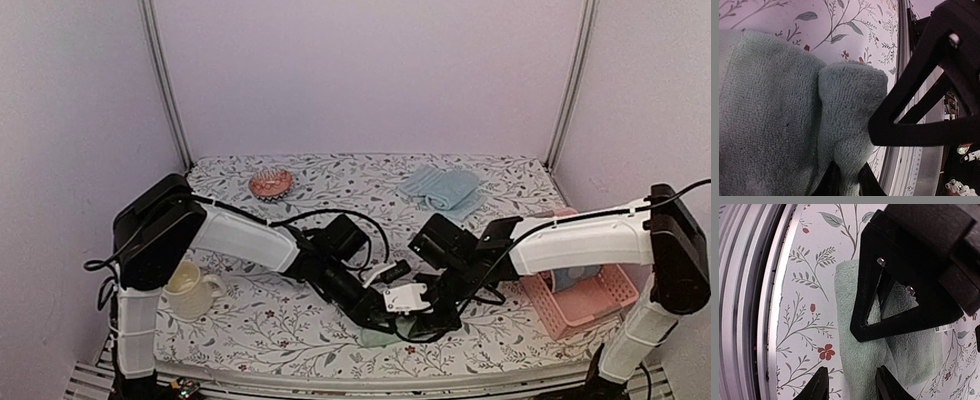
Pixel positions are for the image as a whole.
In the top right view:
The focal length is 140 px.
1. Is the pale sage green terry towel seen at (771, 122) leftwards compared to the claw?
Yes
